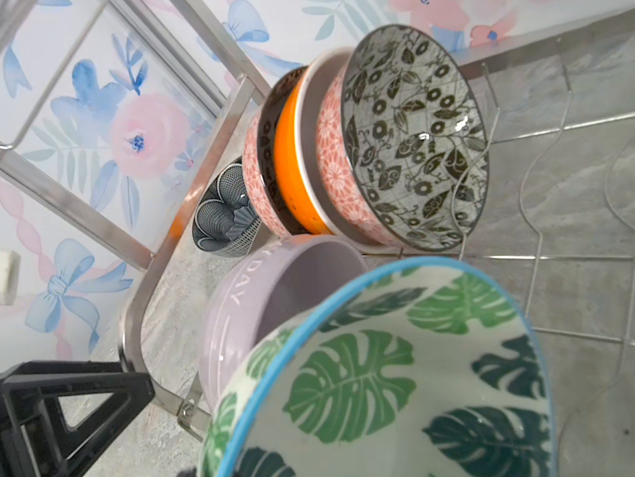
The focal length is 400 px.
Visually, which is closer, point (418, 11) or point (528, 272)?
point (528, 272)

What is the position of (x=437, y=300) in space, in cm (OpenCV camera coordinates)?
(3.2, 1.7, 12.8)

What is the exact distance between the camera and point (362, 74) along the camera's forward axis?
0.258 metres

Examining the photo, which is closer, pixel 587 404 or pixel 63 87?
pixel 587 404

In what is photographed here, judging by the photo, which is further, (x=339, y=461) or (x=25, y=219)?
(x=25, y=219)

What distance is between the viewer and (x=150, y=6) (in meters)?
0.581

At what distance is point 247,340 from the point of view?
0.528ft

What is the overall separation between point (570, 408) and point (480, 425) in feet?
0.369

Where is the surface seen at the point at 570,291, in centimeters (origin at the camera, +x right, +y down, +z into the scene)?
(13.3, 2.9, 26.8)

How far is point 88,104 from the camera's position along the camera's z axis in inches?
22.09

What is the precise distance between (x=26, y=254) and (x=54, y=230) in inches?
2.09

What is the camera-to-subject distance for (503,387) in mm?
144

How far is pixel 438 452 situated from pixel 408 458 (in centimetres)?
1.0

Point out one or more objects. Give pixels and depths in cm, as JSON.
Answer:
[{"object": "green-leaf bowl", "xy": [383, 434], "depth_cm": 15.5}, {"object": "lavender bowl", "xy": [227, 328], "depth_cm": 16.9}]

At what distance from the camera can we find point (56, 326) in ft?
1.798

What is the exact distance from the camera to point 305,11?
19.22 inches

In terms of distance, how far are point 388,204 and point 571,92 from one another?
154 millimetres

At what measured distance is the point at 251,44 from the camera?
571mm
